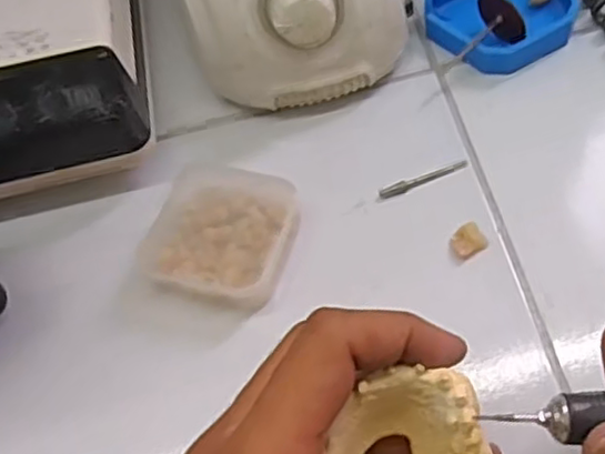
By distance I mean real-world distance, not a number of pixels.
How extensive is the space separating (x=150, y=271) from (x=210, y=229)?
0.099 feet

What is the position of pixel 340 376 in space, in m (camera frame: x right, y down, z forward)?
(0.012, 0.045, 0.219)

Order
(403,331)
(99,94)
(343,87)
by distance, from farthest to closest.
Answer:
(343,87) > (99,94) > (403,331)

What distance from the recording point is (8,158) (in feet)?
1.04

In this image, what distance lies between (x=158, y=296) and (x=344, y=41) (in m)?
0.14

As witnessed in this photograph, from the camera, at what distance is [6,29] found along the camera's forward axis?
12.46 inches

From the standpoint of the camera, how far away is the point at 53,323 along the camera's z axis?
1.120 feet

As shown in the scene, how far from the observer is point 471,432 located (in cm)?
23.1

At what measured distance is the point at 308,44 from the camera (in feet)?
1.02

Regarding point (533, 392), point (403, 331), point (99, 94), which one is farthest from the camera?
point (99, 94)

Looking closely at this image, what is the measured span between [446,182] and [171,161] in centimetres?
13.3

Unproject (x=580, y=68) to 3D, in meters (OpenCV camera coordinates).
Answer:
(0.143, -0.082, 0.346)

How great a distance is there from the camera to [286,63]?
32.9 cm

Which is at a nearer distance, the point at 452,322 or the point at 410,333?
the point at 410,333

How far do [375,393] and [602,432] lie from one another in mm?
72

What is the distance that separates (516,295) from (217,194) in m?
0.14

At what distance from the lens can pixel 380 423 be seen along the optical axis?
0.25m

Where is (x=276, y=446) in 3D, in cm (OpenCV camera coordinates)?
(-0.6, 6.1, 20.9)

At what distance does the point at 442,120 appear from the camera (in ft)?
1.11

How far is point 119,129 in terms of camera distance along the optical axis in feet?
1.04

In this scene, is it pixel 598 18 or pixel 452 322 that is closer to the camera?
pixel 452 322

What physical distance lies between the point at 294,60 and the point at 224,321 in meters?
0.12
